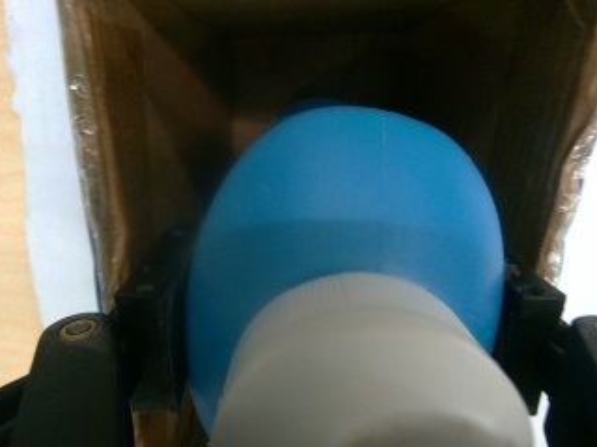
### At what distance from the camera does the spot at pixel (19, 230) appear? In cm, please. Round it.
The depth is 28 centimetres.

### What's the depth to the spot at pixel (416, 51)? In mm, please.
Around 192 millimetres.

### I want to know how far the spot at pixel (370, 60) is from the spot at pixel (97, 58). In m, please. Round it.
roughly 0.18 metres

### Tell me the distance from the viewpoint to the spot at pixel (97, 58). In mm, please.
About 76 millimetres from the camera.

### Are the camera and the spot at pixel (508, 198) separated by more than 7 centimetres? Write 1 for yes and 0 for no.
1

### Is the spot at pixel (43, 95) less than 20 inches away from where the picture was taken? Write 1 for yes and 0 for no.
1

